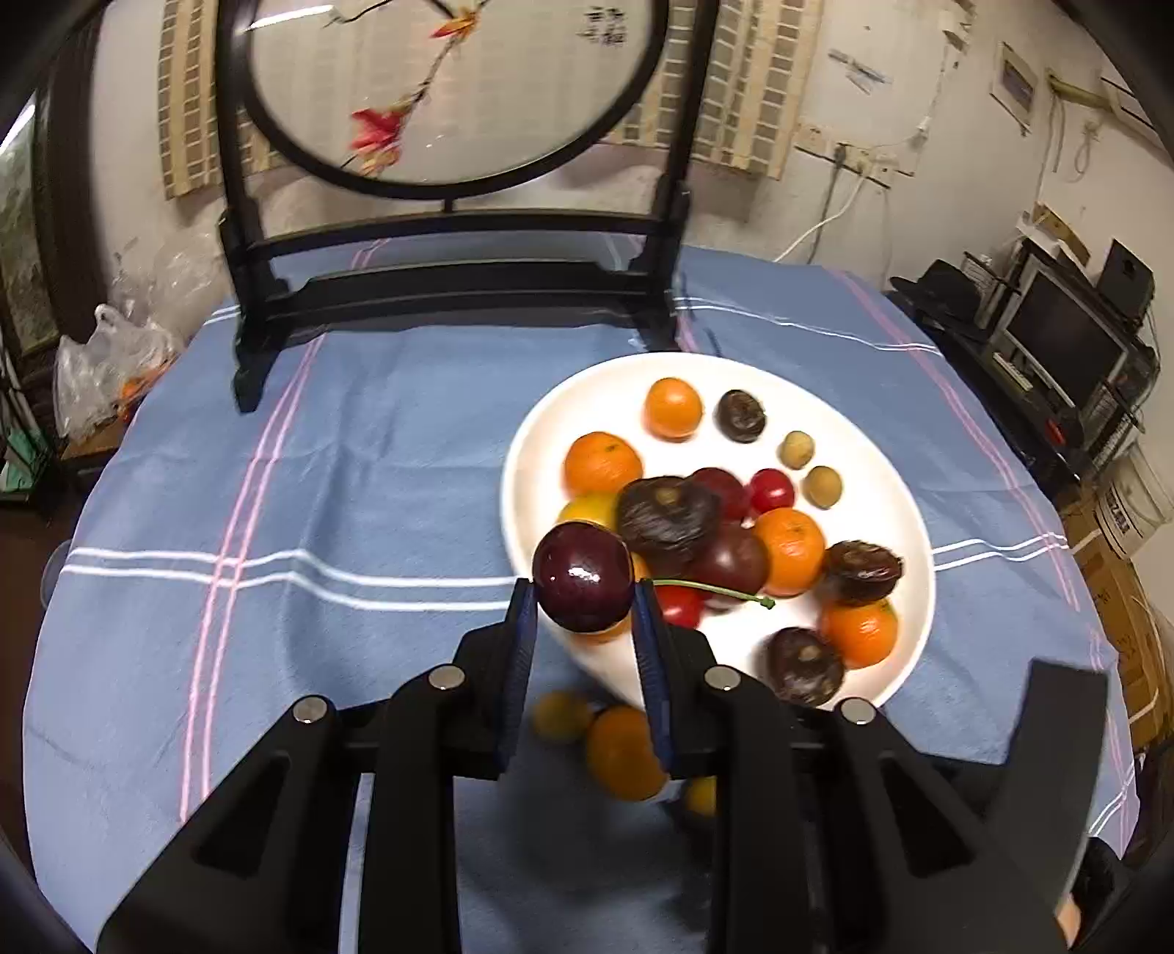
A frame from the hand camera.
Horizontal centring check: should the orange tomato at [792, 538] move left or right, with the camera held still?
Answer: left
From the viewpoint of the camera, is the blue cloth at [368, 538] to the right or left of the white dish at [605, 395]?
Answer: left
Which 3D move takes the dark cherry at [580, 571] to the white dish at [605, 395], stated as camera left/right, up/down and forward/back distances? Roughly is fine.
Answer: right by 2 cm, up by 8 cm, forward by 17 cm
